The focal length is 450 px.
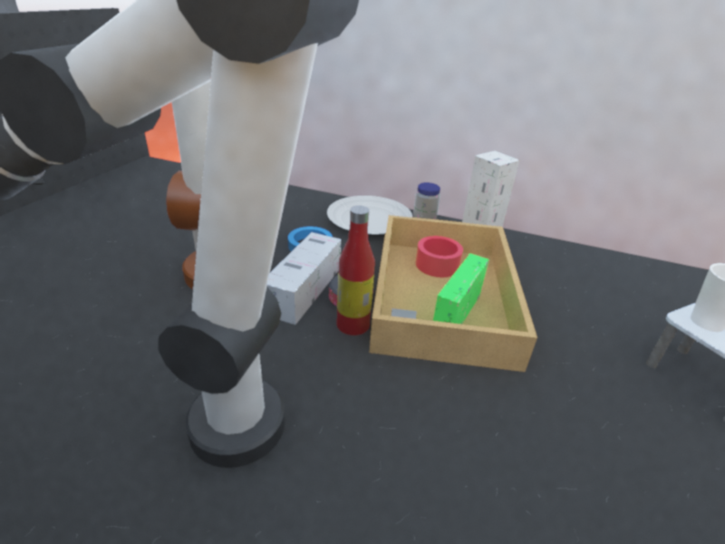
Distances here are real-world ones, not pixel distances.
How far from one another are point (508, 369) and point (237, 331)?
1.544 feet

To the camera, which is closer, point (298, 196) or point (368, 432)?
point (368, 432)

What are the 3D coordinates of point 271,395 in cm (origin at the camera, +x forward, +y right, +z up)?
(62.8, -12.8, -17.3)

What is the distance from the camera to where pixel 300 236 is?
1.062 metres

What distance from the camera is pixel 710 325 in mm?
693

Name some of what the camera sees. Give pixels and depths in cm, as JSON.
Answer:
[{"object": "plate", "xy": [375, 215], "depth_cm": 119.0}, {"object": "jar", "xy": [427, 200], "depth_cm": 111.4}, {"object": "box", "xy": [461, 291], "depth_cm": 76.6}]

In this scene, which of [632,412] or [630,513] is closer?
[630,513]

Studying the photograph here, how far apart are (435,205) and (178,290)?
631 mm

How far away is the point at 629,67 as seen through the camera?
1102 mm

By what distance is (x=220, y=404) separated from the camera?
54.2 cm

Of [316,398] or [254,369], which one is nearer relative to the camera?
[254,369]

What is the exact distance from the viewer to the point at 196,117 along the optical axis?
2.348ft

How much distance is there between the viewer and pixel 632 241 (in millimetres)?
1308

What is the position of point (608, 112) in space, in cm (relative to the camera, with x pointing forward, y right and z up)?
(116.5, 64.0, 41.4)

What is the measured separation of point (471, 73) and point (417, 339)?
847 millimetres

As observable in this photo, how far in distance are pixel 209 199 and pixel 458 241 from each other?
2.433 ft

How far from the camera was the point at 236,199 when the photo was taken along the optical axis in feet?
1.245

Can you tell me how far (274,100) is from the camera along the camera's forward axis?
33.4 cm
